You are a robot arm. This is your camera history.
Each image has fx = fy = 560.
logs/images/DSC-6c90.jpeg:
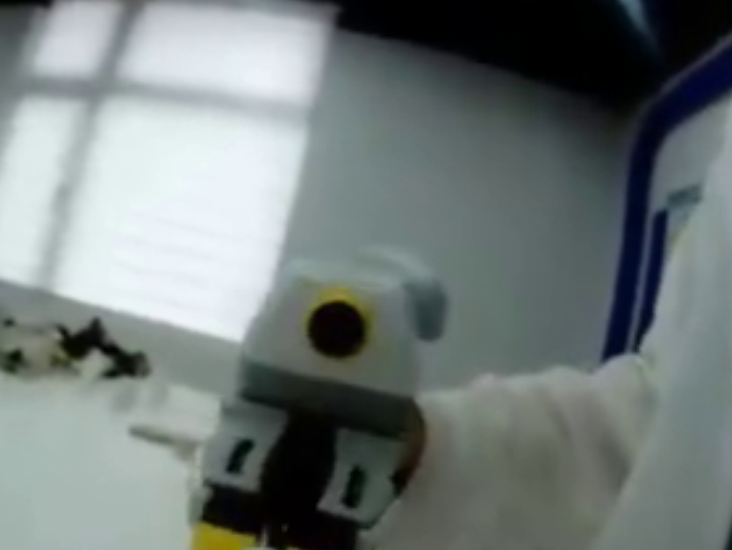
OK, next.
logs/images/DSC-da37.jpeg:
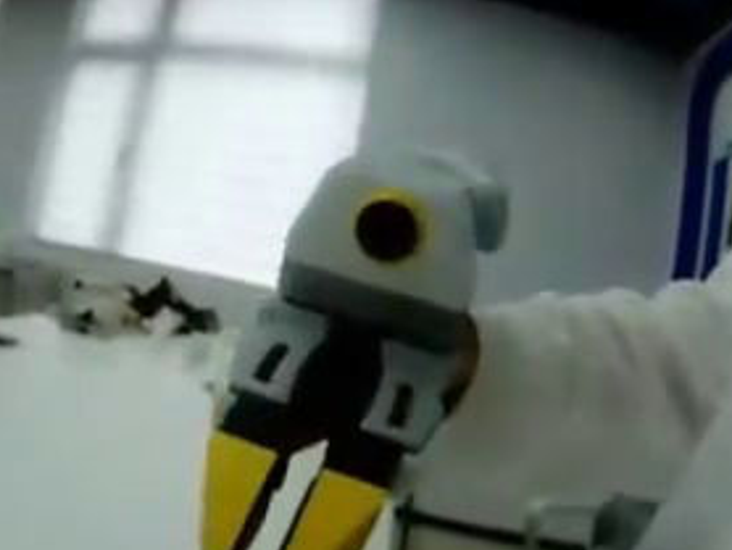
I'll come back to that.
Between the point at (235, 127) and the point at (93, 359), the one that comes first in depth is the point at (93, 359).
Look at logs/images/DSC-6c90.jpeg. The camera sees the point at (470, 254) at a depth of 2.6 m.
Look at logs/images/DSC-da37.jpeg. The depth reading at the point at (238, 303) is 2.5 m.
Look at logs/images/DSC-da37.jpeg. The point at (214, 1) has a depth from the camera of 2.5 m.
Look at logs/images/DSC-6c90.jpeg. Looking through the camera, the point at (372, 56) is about 2.6 m away.
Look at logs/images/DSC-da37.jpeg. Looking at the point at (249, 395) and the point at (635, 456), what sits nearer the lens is the point at (249, 395).
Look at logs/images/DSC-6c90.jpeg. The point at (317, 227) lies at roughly 2.5 m from the camera.
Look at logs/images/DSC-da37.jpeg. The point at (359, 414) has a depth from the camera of 0.2 m.
